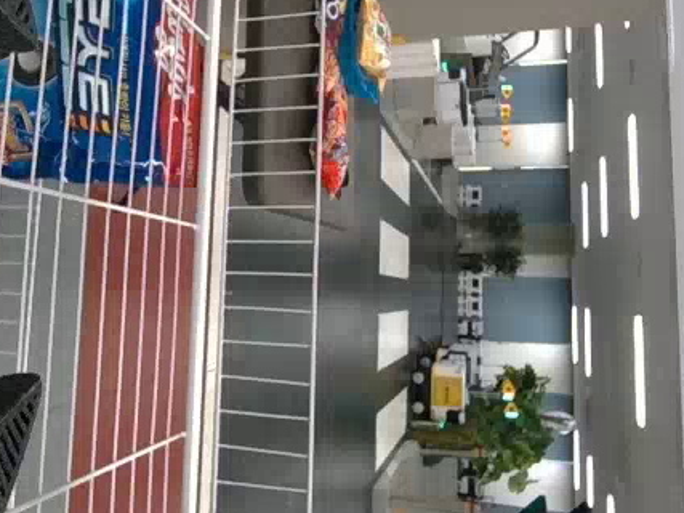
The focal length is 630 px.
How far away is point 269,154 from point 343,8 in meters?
0.535

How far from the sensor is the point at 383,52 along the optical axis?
158.1 cm

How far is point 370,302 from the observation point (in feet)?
18.278

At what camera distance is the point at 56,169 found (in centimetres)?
44.2

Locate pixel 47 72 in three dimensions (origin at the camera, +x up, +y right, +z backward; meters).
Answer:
(0.131, -0.210, -0.425)

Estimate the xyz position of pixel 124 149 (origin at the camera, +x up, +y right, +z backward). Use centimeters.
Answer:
(8.1, -16.6, -46.6)

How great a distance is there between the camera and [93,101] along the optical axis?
445mm

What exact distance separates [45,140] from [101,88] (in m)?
0.056

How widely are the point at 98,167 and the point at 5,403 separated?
348mm

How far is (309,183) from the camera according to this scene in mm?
1360

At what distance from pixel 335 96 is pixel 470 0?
89.0 centimetres

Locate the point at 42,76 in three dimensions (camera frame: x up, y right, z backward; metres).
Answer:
(0.122, -0.203, -0.404)

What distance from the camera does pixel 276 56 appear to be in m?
1.176

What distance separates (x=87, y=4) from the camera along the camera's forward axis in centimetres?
43.2

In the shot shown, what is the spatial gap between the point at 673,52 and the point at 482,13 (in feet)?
5.990

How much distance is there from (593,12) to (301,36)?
47.05 inches

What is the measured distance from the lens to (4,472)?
13.5 centimetres

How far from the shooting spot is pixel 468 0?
202.2cm
